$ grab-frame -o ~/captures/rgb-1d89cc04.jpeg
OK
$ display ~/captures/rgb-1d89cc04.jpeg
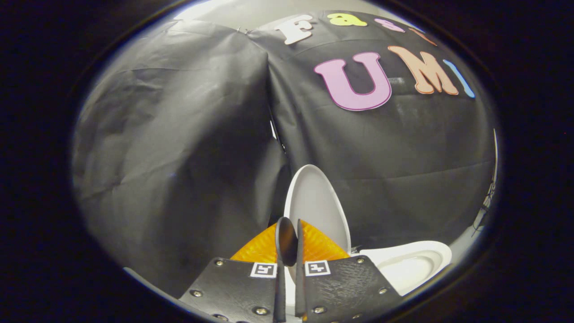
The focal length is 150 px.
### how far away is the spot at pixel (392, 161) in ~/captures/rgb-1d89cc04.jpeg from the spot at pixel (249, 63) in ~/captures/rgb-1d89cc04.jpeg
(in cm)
About 79 cm.

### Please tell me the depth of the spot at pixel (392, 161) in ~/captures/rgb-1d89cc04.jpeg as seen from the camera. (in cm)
About 51 cm.

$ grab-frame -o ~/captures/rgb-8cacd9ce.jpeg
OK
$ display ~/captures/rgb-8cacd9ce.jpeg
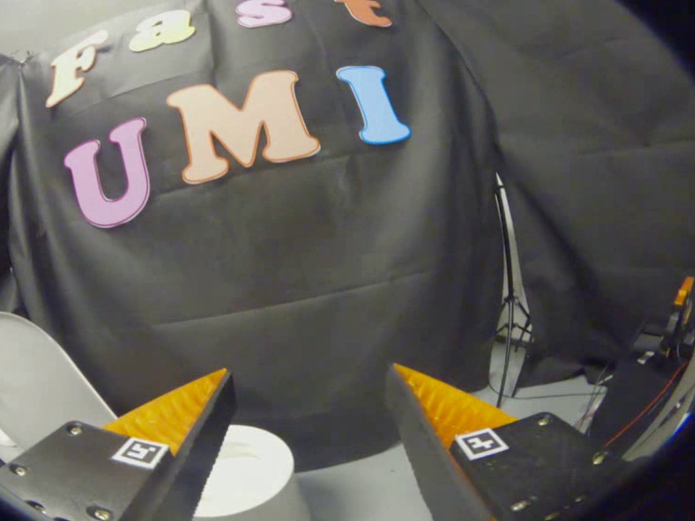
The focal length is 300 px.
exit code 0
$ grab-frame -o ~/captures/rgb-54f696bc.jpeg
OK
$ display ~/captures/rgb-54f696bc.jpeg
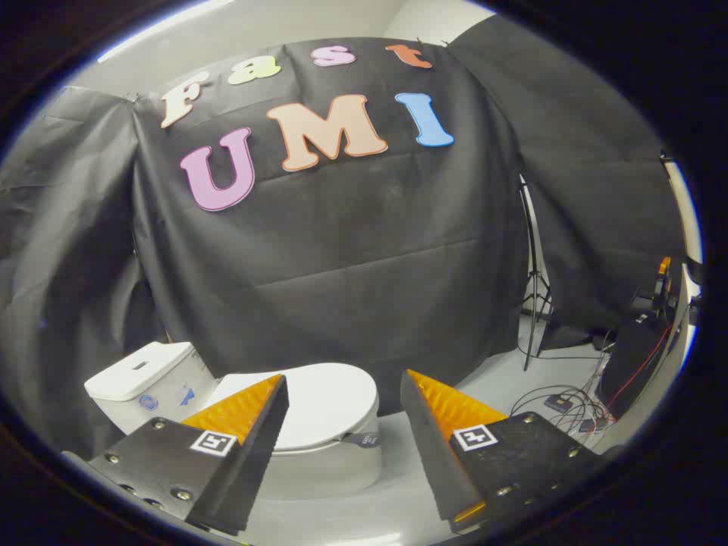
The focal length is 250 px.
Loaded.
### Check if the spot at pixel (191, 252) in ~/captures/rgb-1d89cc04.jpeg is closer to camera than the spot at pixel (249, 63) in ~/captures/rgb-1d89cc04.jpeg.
Yes.

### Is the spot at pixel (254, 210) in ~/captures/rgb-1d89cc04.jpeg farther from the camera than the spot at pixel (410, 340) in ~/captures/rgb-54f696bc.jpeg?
No.

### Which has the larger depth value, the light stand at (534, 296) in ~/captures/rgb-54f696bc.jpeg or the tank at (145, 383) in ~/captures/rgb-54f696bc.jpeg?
The light stand.

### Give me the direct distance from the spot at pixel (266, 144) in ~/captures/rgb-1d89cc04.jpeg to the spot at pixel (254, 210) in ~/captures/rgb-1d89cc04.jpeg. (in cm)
About 27 cm.

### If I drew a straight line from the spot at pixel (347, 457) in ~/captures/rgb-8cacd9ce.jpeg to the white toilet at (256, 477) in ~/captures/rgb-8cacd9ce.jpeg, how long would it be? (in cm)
About 57 cm.

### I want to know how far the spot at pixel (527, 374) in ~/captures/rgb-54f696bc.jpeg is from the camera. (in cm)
About 82 cm.

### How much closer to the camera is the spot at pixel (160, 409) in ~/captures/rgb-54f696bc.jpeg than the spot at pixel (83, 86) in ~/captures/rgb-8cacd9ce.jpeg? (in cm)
18 cm.

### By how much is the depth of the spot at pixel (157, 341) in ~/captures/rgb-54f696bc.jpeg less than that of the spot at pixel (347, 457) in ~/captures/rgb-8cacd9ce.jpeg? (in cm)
20 cm.

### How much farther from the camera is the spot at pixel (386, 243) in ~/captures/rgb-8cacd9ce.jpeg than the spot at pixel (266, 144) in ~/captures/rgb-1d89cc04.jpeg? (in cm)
28 cm.

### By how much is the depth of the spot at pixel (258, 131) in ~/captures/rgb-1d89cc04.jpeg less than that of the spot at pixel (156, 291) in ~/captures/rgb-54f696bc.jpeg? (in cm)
18 cm.

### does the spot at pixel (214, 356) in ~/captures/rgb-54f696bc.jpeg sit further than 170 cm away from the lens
No.

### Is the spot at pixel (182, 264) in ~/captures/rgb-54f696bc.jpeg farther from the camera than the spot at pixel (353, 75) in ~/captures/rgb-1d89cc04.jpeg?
Yes.

